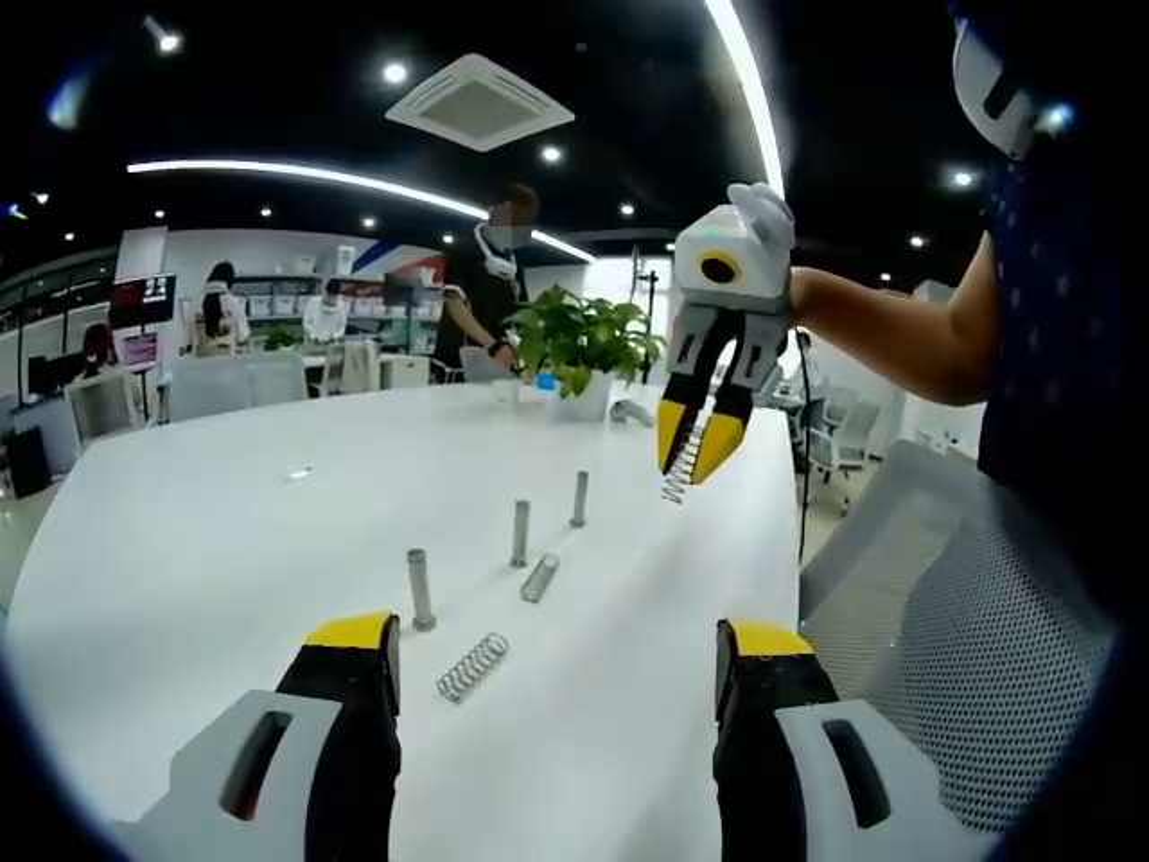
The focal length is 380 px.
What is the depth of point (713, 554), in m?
0.35
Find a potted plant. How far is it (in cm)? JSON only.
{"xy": [575, 340], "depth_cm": 83.2}
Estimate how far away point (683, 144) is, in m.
2.40
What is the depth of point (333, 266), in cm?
396.3
